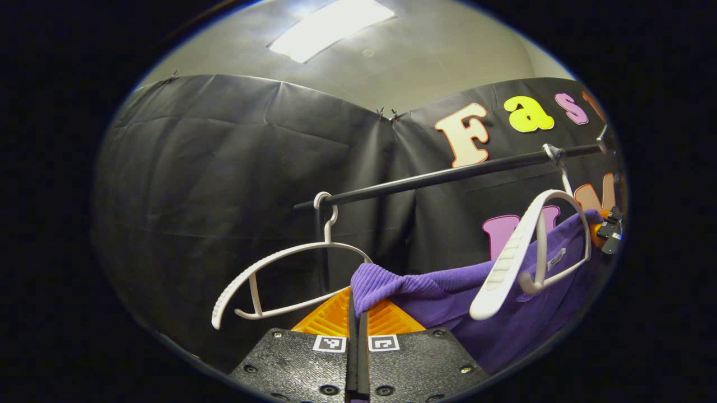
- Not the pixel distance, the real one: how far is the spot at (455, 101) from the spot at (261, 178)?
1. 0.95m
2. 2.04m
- 1
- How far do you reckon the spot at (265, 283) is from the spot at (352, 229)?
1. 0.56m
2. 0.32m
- 2
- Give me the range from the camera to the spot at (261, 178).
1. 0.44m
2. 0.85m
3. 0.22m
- 1
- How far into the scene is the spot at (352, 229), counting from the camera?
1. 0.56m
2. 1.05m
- 1
